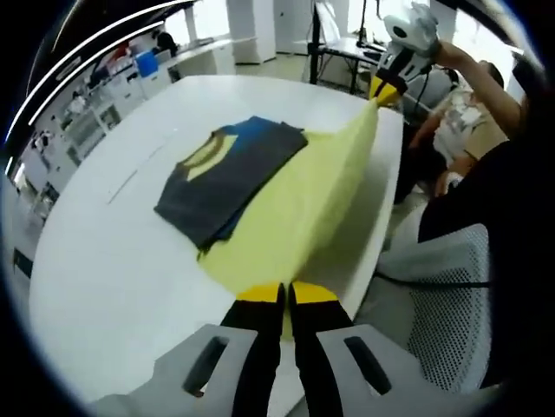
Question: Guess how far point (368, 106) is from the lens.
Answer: 23.0 cm, roughly.

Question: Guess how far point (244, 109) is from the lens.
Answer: 48.1 cm, roughly.

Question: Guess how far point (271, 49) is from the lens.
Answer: 321.1 cm, roughly.

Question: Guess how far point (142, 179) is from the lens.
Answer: 34.8 cm, roughly.

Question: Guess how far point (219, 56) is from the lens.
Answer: 204.9 cm, roughly.

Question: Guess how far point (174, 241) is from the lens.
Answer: 26.3 cm, roughly.

